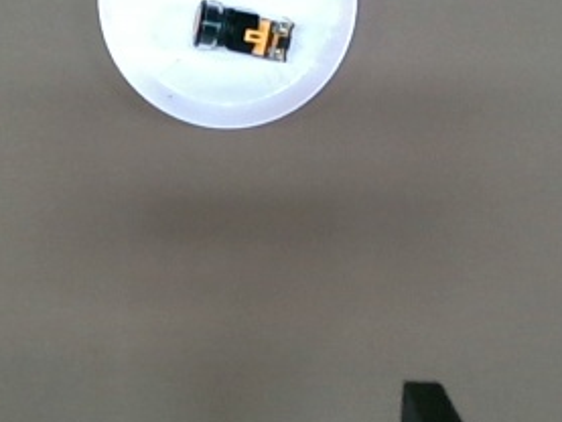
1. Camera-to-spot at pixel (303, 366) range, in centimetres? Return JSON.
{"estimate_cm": 66.4}
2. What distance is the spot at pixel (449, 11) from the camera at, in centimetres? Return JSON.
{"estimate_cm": 57.0}
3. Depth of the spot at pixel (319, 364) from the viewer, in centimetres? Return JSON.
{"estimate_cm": 66.4}
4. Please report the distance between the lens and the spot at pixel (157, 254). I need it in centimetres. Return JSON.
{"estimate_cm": 62.6}
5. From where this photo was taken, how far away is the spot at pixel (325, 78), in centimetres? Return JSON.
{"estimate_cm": 56.5}
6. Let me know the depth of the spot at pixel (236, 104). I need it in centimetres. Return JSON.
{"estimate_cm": 57.8}
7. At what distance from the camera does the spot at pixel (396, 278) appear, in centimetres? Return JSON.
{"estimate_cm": 64.1}
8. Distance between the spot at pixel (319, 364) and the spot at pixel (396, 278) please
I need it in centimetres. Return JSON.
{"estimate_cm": 9.6}
